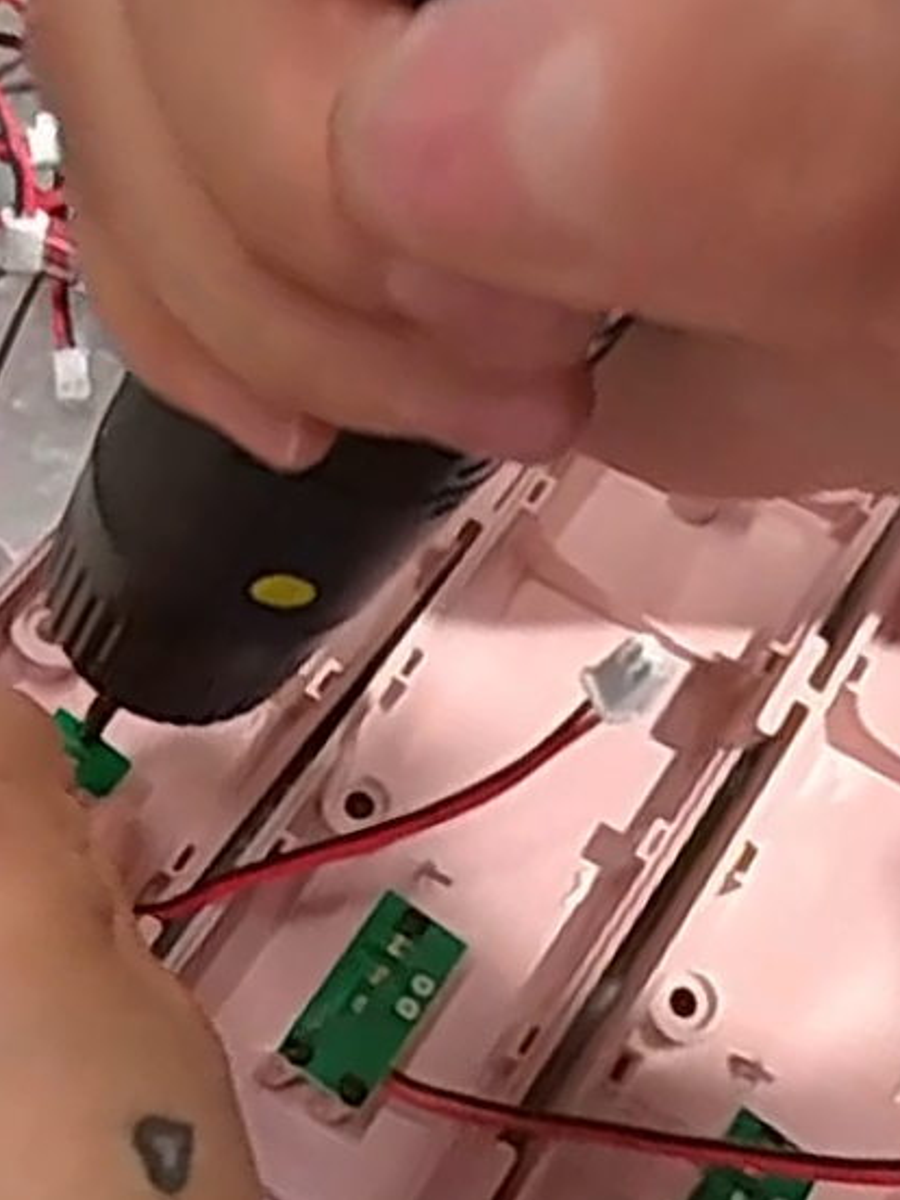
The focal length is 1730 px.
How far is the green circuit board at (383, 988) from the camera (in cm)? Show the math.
Opposite edges: (433, 918), (314, 1087)
Real size ≈ 2.9 cm
Size in pixels = sqrt((433 - 314)^2 + (1087 - 918)^2) = 207 px
Depth = focal length * real size / size in pixels = 1730 * 2.9 / 207 = 24.2 cm
